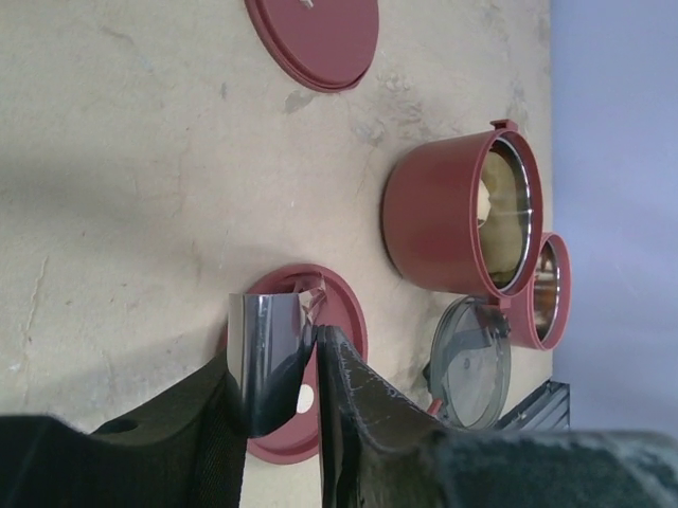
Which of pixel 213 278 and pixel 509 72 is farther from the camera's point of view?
pixel 509 72

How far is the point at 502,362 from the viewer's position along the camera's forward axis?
524 millimetres

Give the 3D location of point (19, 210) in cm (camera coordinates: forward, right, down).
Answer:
(21.0, -15.3, -2.1)

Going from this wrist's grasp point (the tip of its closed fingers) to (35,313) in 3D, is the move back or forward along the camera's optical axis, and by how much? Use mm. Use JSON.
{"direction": "forward", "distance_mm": 68}

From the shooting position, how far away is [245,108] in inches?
12.09

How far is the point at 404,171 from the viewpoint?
40.8cm

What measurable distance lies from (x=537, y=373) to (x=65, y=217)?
723 millimetres

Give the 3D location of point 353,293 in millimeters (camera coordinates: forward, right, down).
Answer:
(379, 11, 33)

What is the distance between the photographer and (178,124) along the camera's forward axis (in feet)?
0.889

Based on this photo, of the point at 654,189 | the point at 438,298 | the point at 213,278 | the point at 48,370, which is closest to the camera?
the point at 48,370

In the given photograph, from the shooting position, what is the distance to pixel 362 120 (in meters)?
0.399

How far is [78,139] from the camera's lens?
0.229 metres

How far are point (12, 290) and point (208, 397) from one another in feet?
0.582

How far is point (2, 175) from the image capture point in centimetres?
20.5

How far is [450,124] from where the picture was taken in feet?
1.681

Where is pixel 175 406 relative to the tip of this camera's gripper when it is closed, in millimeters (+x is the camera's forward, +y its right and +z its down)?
(-67, -14, 2)

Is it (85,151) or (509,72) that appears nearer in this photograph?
(85,151)

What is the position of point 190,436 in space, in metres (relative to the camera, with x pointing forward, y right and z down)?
(0.065, -0.022, 0.027)

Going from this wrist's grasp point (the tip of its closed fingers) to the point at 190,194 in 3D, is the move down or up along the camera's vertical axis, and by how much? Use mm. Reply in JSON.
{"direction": "up", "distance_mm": 62}

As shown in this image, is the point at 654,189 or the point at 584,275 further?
the point at 584,275

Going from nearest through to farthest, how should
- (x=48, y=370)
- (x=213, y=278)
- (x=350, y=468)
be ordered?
(x=350, y=468) → (x=48, y=370) → (x=213, y=278)

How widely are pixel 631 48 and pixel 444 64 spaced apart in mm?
428

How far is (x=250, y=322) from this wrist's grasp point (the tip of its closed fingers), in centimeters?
4.4

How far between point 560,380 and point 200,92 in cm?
81.6

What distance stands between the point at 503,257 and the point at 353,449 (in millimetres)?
414

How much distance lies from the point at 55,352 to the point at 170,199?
0.340 ft

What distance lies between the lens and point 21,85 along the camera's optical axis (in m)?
0.209
